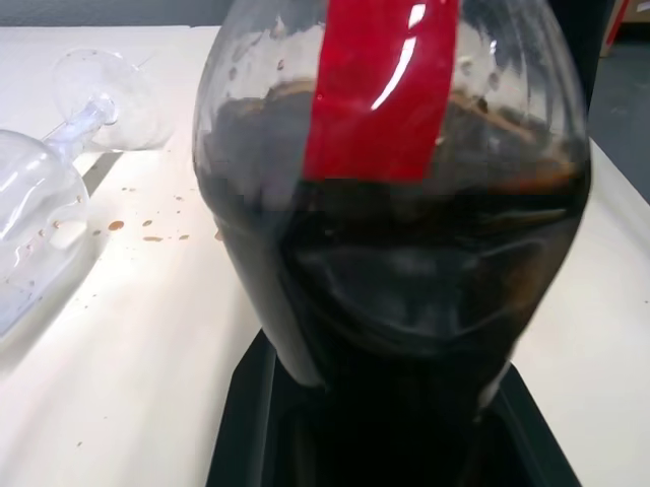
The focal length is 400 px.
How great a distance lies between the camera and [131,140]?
0.919 feet

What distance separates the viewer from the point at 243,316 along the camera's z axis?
0.593 feet

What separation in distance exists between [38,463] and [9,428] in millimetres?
21

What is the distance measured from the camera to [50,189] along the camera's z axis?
0.564ft

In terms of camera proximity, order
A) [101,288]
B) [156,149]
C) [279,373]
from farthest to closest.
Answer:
[156,149]
[101,288]
[279,373]

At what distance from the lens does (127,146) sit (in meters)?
0.284

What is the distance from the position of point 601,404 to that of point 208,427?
0.144 metres

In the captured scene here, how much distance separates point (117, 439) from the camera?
141 millimetres

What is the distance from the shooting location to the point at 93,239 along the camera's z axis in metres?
0.220

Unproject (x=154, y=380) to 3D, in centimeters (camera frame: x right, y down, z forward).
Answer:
(-6.8, 5.4, 15.8)

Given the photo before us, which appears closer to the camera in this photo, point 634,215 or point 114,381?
point 114,381

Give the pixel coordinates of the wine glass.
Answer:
(61, 162)

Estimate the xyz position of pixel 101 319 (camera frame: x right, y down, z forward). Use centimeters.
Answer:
(-10.3, 3.4, 18.0)

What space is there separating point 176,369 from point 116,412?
25 millimetres

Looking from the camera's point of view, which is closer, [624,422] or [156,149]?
[624,422]

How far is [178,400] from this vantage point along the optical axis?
0.497 feet

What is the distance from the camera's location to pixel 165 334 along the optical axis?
0.573ft

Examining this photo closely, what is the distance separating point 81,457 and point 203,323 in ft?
0.211
